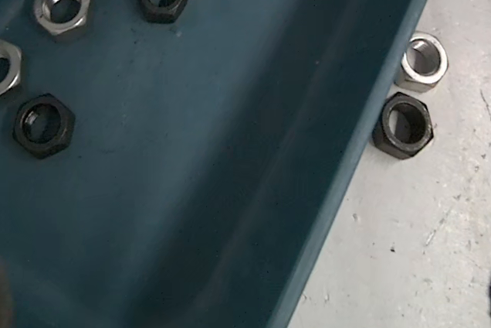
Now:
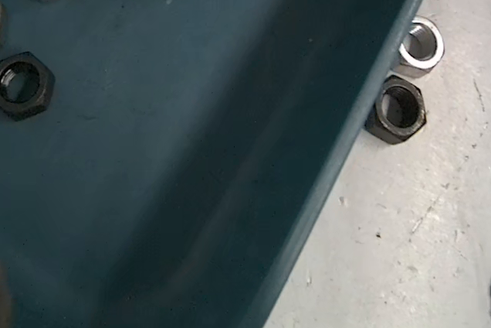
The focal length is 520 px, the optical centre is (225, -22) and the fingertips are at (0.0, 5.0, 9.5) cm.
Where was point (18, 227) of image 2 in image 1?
[48, 260]
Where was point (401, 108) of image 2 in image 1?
[409, 123]
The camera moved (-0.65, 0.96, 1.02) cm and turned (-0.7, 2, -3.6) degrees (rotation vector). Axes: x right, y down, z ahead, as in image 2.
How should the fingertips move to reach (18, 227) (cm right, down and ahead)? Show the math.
In image 1: (48, 260)
Lens distortion: small, but non-square pixels can throw off triangulation
Estimated depth ≈ 18.1 cm
Right of the camera ≈ -7.2 cm
Down from the camera ≈ 8.1 cm
From the fingertips = (right, down, depth) - fingertips = (-7.2, 8.1, 18.1) - (0.0, 5.0, 9.5) = (-7.2, 3.1, 8.6) cm
Is that point where the fingertips would close? no
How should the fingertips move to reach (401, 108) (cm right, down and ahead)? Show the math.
In image 1: (409, 123)
Lens distortion: small
With the camera's turn undone = (409, 123) rotated by (0.7, -2, 3.6) degrees = (379, 125)
Disparity in x = 379 - 401 = -22 px
Pixels from centre = 379 - 225 = 154 px
Depth = (focal length · move right - pixels from centre · move ahead) / disparity = (520 · (-0.65) - 154 · 1.02) / (-22) = (-338 - 157.08) / (-22) = -495.08 / (-22) = 22.5 cm
Right of the camera ≈ 7.6 cm
Down from the camera ≈ 5.2 cm
From the fingertips = (right, down, depth) - fingertips = (7.6, 5.2, 22.5) - (0.0, 5.0, 9.5) = (7.6, 0.2, 13.0) cm
Is that point where the fingertips would close? no
